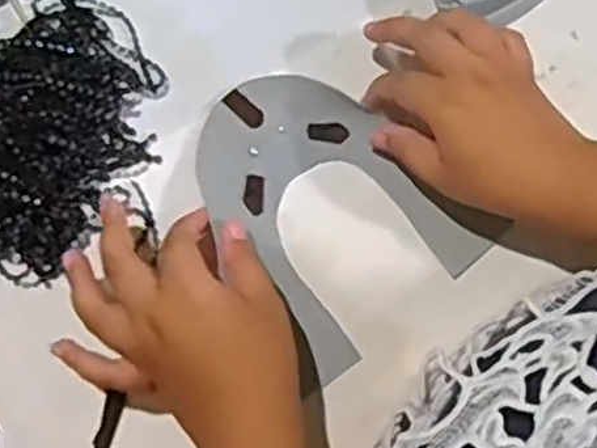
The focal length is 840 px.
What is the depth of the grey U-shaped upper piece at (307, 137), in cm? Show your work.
Endpoints: (284, 75), (455, 279)
True size ≈ 14.9 cm
Size in the image = √((455 − 284)² + (279 − 75)²) = 266 px
Distance = focal length × true size ÷ size in the image = 840 × 14.9 ÷ 266 = 47.1 cm
